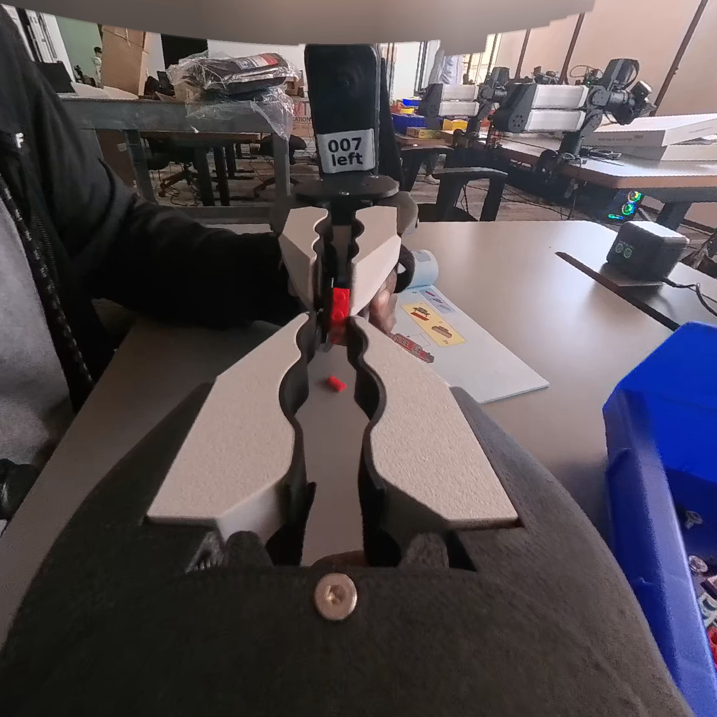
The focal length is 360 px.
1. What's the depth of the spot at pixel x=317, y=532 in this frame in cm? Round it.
21
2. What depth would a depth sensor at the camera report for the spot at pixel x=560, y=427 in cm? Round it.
29
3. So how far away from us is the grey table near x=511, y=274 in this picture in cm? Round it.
51
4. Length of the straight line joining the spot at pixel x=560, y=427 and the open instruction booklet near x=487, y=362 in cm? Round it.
8
